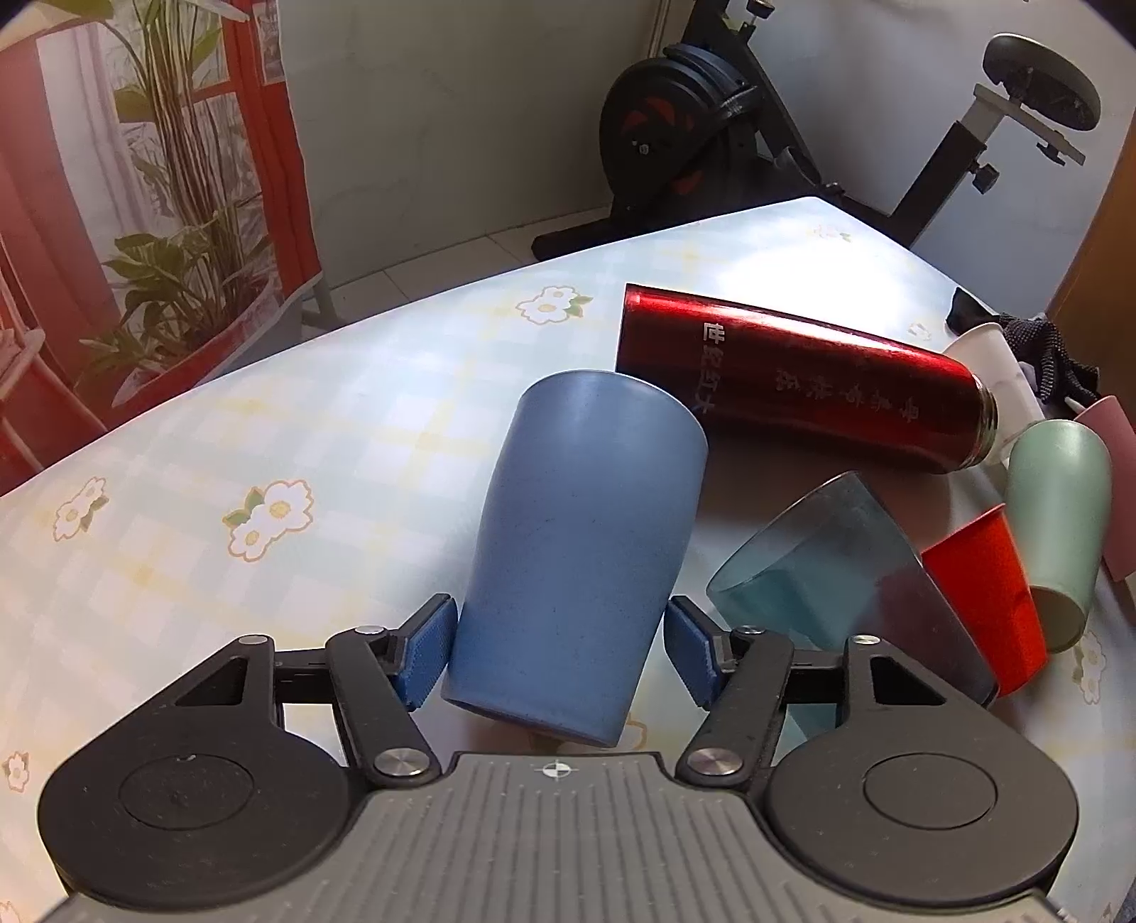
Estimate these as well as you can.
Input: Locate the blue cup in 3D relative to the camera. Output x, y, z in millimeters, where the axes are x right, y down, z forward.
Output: 5, 16, 130
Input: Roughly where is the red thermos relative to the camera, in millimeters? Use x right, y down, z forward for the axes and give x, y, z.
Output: 102, -40, 203
